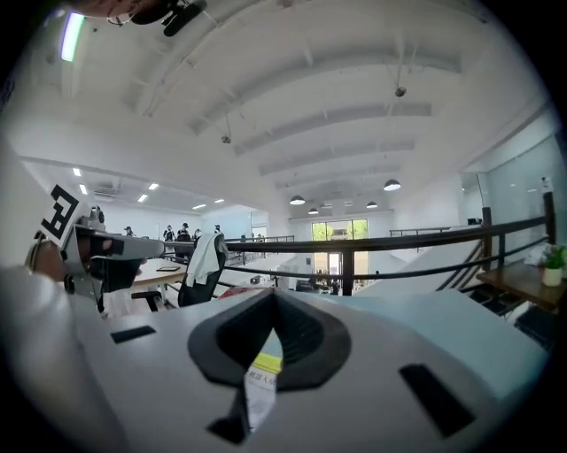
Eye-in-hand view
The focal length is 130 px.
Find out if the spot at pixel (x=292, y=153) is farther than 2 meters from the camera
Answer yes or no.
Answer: Yes
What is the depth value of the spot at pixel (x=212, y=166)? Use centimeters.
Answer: 318.8 centimeters
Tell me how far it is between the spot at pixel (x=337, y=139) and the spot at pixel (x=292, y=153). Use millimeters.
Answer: 1438 millimeters
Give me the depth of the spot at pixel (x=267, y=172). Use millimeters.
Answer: 4800 millimeters
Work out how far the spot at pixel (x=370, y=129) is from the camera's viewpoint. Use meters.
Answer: 2.712 meters
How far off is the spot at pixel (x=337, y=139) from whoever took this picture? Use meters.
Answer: 3.290 meters
